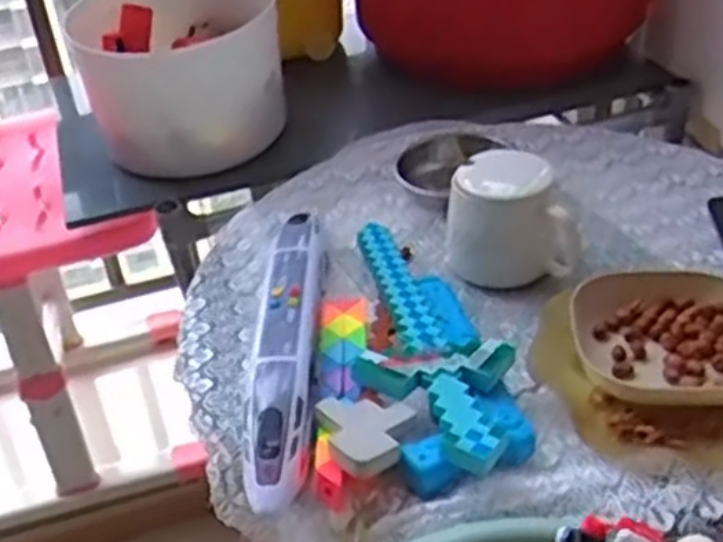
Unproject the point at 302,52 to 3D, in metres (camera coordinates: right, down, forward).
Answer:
(-0.079, -0.292, 1.242)

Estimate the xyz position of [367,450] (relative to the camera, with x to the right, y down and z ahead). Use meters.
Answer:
(0.003, 0.117, 0.611)

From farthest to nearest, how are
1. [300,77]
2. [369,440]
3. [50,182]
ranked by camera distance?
1. [300,77]
2. [50,182]
3. [369,440]

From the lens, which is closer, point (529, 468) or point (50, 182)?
point (529, 468)

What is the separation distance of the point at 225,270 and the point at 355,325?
0.164 m

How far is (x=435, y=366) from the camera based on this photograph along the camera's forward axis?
0.679 metres

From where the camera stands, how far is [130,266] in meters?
1.529

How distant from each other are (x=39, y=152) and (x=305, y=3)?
405mm

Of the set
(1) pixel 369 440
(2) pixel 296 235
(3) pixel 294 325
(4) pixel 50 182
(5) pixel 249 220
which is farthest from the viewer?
(4) pixel 50 182

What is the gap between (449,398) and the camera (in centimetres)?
65.3

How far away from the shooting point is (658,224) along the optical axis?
88.5 cm

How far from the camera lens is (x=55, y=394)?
3.767ft

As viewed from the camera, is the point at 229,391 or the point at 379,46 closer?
the point at 229,391

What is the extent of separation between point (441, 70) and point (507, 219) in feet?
1.685

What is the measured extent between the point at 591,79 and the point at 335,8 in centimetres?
35.0

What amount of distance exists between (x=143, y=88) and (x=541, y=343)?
551 millimetres

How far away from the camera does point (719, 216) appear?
85.3cm

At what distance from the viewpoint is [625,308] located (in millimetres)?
754

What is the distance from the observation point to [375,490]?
2.089 ft

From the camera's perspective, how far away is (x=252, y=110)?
1099 millimetres

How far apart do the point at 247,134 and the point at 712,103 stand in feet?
1.795

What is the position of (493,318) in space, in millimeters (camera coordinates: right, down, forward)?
(110, 40, 789)

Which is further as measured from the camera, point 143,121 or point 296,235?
point 143,121
